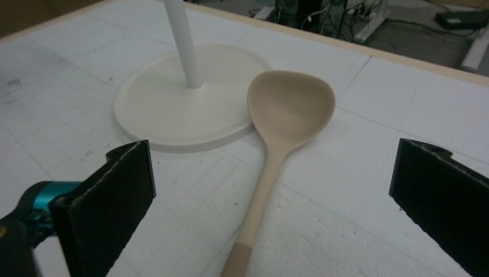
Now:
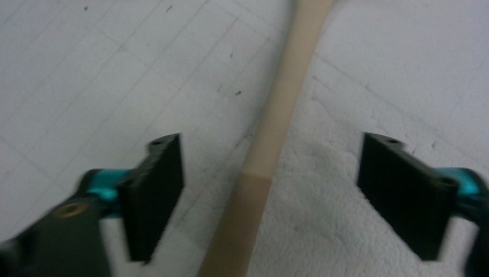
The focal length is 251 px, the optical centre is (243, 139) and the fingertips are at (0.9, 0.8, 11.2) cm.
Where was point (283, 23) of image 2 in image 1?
[260, 167]
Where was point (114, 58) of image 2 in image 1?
[169, 186]
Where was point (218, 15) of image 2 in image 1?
[226, 164]
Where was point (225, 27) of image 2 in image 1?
[230, 170]
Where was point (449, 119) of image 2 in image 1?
[361, 215]
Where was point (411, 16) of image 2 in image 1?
[330, 162]
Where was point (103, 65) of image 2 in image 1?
[162, 190]
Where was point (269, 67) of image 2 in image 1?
[253, 190]
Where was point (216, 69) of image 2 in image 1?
[224, 192]
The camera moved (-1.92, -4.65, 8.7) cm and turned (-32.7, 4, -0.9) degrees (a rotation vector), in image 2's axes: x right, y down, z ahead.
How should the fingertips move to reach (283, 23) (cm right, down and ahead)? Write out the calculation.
Same point in image 1: (260, 167)
Lens distortion: small
Without the rotation = (260, 167) rotated by (32.7, -4, 0.9) degrees = (244, 15)
Disparity in x = 244 − 283 = -39 px
Pixels from centre = 244 − 243 = 1 px
Depth = (focal length × move right − pixels from centre × move ahead) / disparity = (251 × (-1.92) − 1 × 8.7) / (-39) = (-481.92 − 8.7) / (-39) = -490.62 / (-39) = 12.6 cm
Right of the camera = (x − centre x) × depth / focal length = (283 − 243) × 12.6 / 251 = 2.0 cm
Down from the camera = (y − centre y) × depth / focal length = (23 − 139) × 12.6 / 251 = -5.8 cm
From the fingertips = (right, down, depth) − fingertips = (2.0, -5.8, 12.6) − (0.9, 0.8, 11.2) = (1.1, -6.6, 1.4) cm
Would closing now pinch that exact spot? no
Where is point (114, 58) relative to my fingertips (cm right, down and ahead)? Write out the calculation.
Same point in image 1: (169, 186)
Lens distortion: small
Without the rotation = (169, 186) rotated by (32.7, -4, 0.9) degrees = (144, 35)
Disparity in x = 144 − 114 = 30 px
Pixels from centre = 144 − 243 = -99 px
Depth = (focal length × move right − pixels from centre × move ahead) / disparity = (251 × (-1.92) − (-99) × 8.7) / 30 = (-481.92 − (-861.3)) / 30 = 379.38 / 30 = 12.6 cm
Right of the camera = (x − centre x) × depth / focal length = (114 − 243) × 12.6 / 251 = -6.5 cm
Down from the camera = (y − centre y) × depth / focal length = (58 − 139) × 12.6 / 251 = -4.1 cm
From the fingertips = (right, down, depth) − fingertips = (-6.5, -4.1, 12.6) − (0.9, 0.8, 11.2) = (-7.4, -4.9, 1.4) cm
Would closing now pinch that exact spot? no
